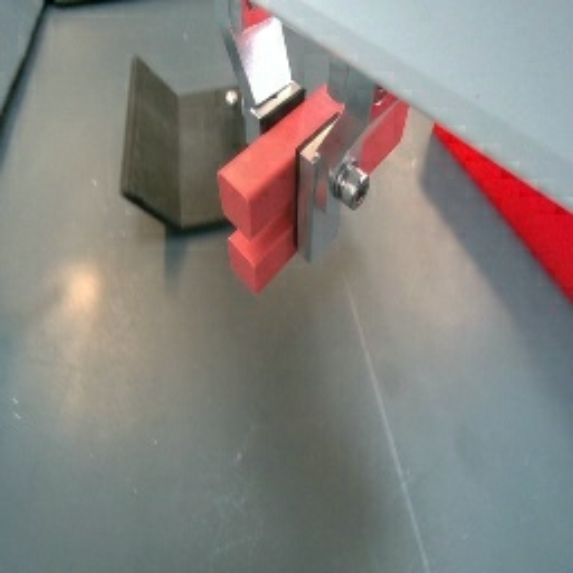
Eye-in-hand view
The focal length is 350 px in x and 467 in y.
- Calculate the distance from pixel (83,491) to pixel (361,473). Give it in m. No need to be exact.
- They're about 0.13 m apart.
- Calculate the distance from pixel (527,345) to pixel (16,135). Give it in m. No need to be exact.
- They're about 0.40 m apart.
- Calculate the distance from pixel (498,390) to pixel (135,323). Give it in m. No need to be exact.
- They're about 0.21 m apart.
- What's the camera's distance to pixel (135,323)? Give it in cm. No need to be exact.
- Close to 21 cm.
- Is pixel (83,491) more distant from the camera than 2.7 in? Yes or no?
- yes
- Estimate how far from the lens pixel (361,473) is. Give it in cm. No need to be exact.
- The depth is 17 cm.
